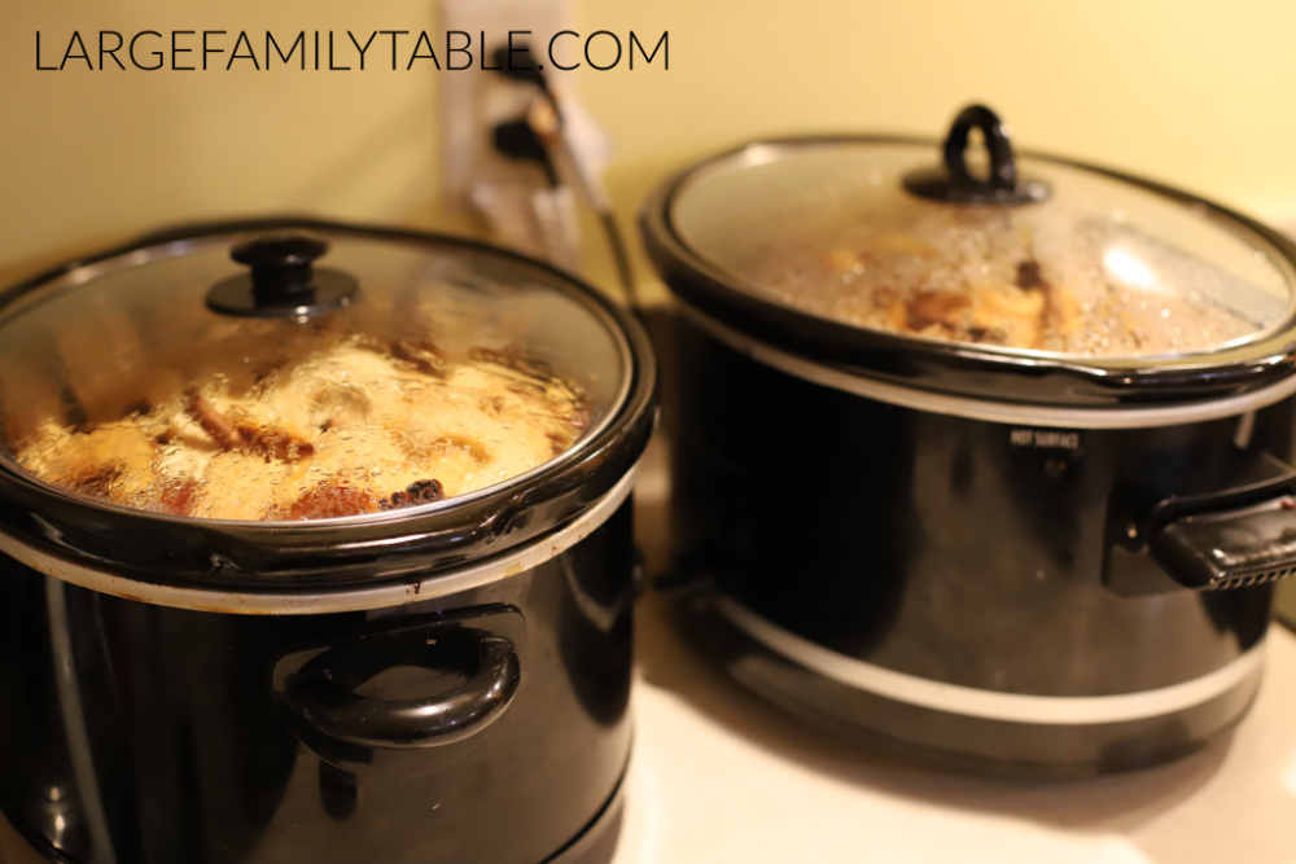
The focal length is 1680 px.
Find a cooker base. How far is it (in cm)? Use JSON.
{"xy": [964, 729], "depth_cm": 81.3}
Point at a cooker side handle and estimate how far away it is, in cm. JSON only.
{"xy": [401, 723], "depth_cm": 63.7}
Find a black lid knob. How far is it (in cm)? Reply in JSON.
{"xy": [281, 280], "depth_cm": 75.2}
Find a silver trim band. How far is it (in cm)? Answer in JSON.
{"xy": [988, 698], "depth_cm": 80.5}
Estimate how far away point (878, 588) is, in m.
0.806
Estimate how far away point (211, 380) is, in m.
0.709
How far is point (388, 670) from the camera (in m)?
0.647
